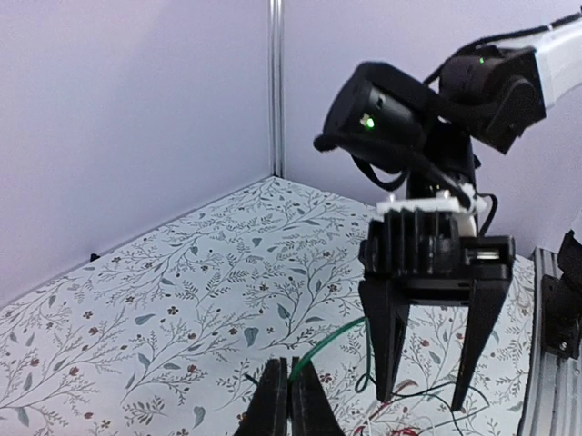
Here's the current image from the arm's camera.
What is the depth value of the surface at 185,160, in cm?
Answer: about 67.3 centimeters
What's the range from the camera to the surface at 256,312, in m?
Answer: about 0.419 meters
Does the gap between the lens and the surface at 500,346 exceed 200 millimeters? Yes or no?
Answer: yes
